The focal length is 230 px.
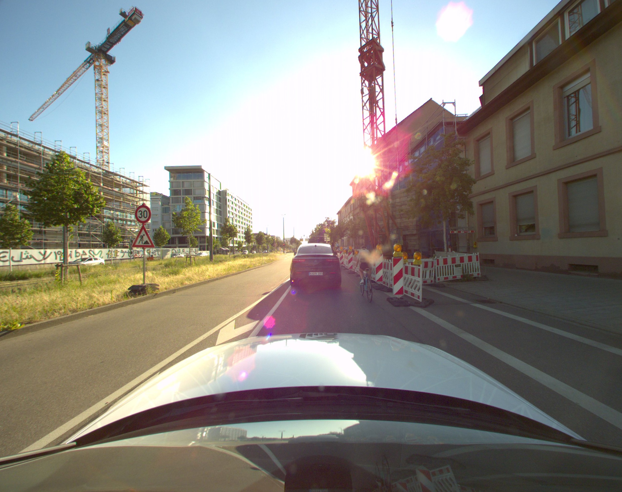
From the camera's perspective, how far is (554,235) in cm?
954

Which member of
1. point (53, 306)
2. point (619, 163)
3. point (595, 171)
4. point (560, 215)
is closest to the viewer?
point (53, 306)

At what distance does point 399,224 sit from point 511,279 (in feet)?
24.6

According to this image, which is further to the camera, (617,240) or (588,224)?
(588,224)

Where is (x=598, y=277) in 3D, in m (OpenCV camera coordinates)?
(9.85, 1.12, 8.09)

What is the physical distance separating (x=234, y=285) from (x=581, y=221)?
13631mm

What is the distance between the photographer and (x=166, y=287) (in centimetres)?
845

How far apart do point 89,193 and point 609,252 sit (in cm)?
1987

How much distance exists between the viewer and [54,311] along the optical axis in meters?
5.40

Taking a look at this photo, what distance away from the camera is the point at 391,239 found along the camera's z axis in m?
16.2

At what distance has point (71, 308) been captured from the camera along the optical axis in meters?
5.64

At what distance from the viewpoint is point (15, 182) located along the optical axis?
4041cm

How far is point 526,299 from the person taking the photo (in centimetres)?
625

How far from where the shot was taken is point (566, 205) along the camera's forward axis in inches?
362

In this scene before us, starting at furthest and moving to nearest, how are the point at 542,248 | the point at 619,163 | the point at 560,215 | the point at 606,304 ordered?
the point at 542,248 → the point at 560,215 → the point at 619,163 → the point at 606,304

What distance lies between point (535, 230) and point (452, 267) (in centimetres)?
431

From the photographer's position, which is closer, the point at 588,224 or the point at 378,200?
the point at 588,224

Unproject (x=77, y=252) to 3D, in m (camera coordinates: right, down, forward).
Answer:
(-39.70, 1.25, 38.77)

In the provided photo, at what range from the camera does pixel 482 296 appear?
7.08 m

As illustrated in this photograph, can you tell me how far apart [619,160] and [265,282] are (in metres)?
13.1

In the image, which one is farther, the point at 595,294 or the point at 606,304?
the point at 595,294

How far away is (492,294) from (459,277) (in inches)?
90.9

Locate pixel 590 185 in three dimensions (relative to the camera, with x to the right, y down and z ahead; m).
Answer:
(9.98, -2.13, 8.43)
